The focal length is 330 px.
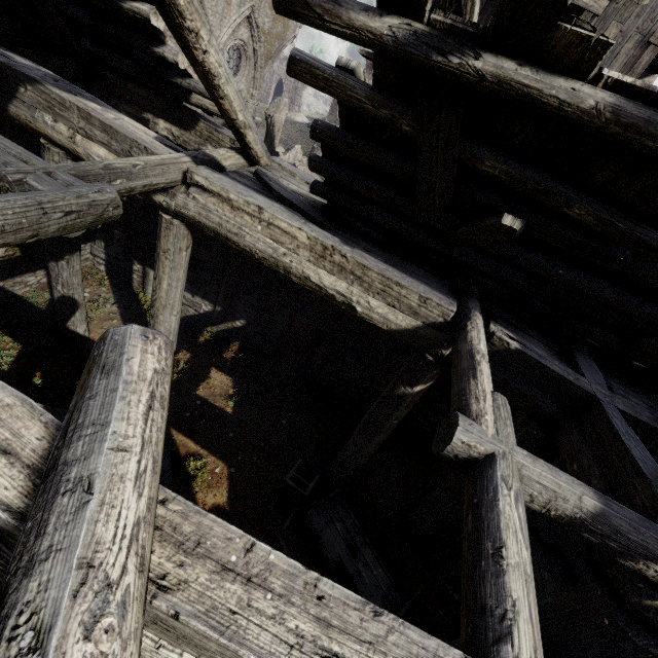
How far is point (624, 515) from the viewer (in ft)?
8.75

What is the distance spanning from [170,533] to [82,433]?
60cm

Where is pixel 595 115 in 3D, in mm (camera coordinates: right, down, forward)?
(1779, -1422, 2193)

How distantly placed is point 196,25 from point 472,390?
4.85m

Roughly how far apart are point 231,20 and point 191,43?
15.3 meters

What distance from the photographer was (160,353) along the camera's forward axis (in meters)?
1.90

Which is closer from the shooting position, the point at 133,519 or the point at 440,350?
the point at 133,519

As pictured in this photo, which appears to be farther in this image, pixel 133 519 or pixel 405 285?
pixel 405 285

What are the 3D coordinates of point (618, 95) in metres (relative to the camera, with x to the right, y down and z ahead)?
(1.90, -1.53, 2.16)

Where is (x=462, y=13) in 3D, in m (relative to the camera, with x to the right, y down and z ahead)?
(0.92, -2.18, 2.28)

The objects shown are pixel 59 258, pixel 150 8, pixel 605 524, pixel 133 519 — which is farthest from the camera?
pixel 59 258

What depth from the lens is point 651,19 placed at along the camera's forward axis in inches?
249

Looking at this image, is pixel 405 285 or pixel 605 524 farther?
pixel 405 285

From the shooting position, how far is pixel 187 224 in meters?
5.32

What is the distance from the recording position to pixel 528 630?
1758 millimetres

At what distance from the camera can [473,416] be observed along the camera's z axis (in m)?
2.99

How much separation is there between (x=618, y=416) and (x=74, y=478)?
18.2 ft

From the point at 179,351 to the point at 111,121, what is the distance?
224 inches

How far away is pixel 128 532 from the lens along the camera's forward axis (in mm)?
1188

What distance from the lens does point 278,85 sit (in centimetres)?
4778

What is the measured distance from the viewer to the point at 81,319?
7895 millimetres

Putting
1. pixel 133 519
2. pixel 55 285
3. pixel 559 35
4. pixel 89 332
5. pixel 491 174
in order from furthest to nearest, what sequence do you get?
pixel 89 332, pixel 55 285, pixel 491 174, pixel 559 35, pixel 133 519

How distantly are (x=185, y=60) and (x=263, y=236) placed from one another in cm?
317
